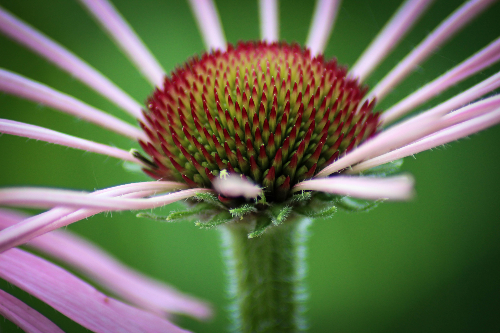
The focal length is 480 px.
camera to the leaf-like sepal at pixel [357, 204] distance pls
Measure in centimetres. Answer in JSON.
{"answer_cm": 5.6}

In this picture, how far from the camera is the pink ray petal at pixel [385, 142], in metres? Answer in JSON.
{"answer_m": 0.041}

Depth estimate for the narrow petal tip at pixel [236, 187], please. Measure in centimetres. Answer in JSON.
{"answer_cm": 4.4}

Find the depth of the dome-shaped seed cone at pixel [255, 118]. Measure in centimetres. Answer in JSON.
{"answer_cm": 5.9}

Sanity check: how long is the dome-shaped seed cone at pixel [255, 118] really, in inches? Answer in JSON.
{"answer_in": 1.2}

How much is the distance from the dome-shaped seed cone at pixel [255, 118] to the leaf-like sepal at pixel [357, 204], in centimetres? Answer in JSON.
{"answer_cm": 1.6}

